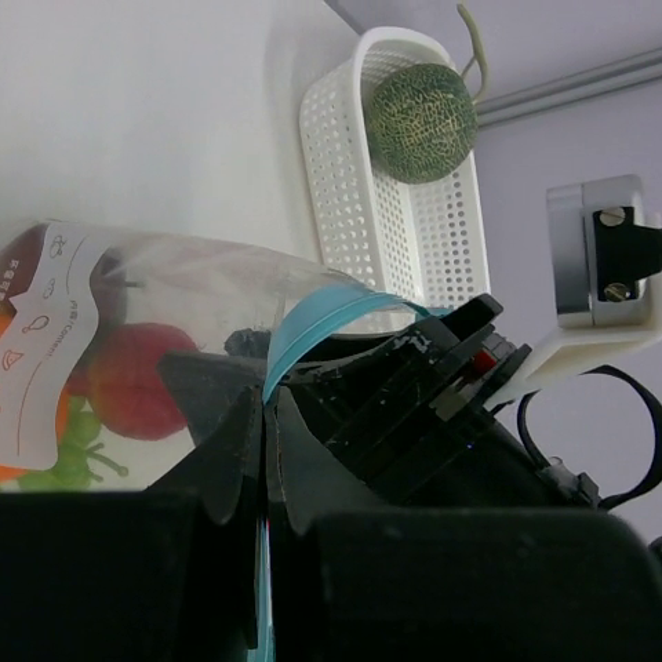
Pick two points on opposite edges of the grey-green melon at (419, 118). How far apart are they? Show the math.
Physical span ~ 11.7 cm
Endpoints: (409, 66), (432, 181)
Span in the image = sqrt((432 - 409)**2 + (181 - 66)**2) = 117 px
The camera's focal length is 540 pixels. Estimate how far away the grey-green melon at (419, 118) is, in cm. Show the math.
Distance = focal length * physical span / span in the image = 540 * 11.7 / 117 = 54.0 cm
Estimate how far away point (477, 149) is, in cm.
80.3
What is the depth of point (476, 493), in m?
0.178
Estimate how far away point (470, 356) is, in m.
0.164
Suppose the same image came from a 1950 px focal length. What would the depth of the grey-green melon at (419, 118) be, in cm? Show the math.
Distance = focal length * physical span / span in the image = 1950 * 11.7 / 117 = 195.0 cm
